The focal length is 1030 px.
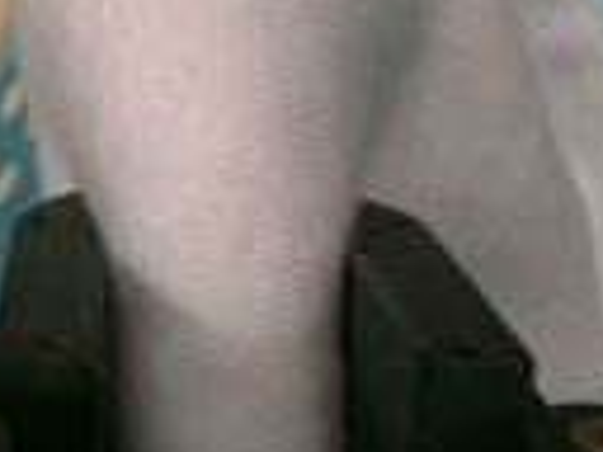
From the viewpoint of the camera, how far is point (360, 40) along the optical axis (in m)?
0.088

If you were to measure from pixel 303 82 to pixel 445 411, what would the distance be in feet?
0.092

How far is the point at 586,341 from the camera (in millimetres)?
124

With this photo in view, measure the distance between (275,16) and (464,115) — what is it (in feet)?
0.084

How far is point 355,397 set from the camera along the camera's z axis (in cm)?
8.9

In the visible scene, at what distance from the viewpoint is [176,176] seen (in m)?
0.082

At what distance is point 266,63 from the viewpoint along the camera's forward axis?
8.2 cm

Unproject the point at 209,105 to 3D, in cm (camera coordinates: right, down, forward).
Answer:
(-0.7, -1.0, 8.1)

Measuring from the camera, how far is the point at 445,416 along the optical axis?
0.246ft

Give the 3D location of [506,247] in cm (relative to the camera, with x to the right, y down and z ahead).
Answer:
(2.0, 0.2, 11.0)

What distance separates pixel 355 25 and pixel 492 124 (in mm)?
22

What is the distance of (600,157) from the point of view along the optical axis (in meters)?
0.128

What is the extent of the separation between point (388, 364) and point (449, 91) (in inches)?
1.18

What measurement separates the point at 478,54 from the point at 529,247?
2.3cm

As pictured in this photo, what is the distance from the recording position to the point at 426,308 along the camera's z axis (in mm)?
80

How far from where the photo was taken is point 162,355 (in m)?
0.083

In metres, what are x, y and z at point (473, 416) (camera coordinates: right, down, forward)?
(0.012, 0.013, 0.075)

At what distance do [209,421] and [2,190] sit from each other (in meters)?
0.129
